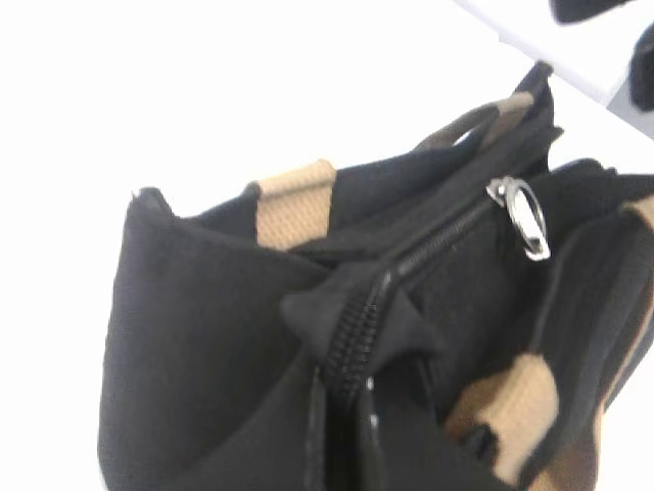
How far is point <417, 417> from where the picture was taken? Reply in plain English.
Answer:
From the lens, point <417, 417> is about 0.080 metres away.
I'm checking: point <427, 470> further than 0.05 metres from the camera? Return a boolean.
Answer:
true
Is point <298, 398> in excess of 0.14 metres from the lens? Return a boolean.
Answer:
false
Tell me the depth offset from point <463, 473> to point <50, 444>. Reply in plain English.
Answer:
Measured from the camera, point <50, 444> sits behind point <463, 473> by 0.155 metres.
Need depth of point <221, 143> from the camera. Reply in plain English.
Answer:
Looking through the camera, point <221, 143> is about 0.378 metres away.
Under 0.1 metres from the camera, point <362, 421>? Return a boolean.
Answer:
true
